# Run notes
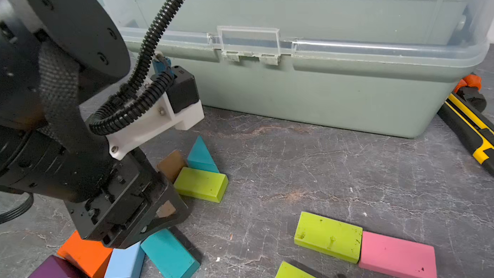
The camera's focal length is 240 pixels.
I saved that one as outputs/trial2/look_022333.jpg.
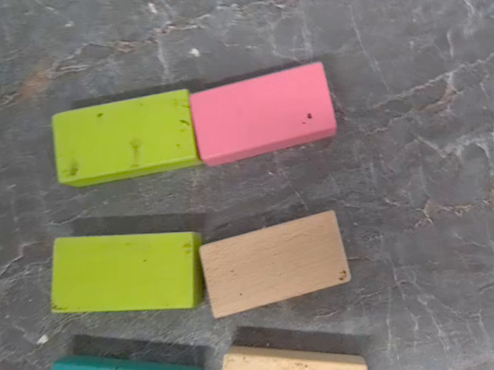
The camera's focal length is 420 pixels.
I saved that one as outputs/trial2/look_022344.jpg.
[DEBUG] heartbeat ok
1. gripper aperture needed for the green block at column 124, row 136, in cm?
3.2
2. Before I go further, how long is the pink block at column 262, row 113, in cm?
6.0
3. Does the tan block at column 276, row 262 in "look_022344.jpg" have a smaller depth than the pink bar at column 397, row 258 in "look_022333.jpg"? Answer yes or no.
Yes.
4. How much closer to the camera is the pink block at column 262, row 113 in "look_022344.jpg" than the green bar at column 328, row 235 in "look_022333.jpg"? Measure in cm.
5.0
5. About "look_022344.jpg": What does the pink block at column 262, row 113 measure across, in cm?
3.1
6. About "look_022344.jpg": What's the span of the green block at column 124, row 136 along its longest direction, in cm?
6.1
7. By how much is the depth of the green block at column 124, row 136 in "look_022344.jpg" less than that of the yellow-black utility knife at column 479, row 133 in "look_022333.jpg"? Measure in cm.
9.2
